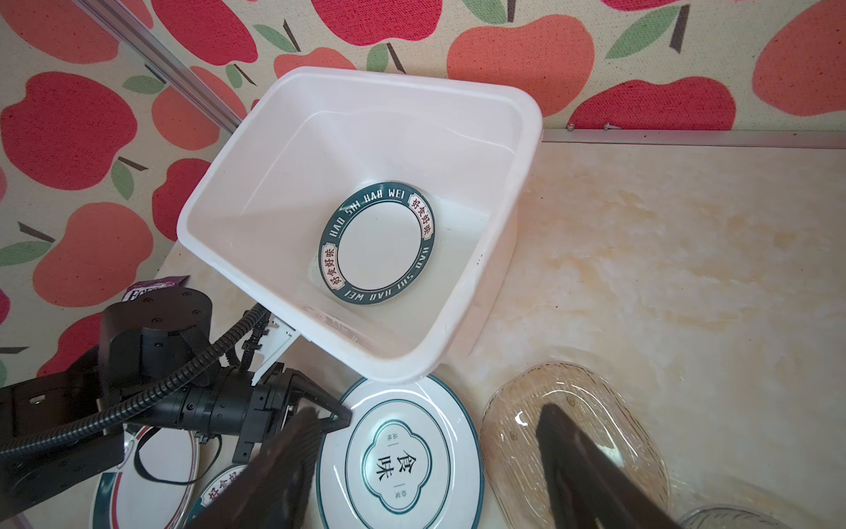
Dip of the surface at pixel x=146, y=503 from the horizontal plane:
0 deg
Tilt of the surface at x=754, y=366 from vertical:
90 deg
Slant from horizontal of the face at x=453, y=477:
0 deg
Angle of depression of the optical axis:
61 deg
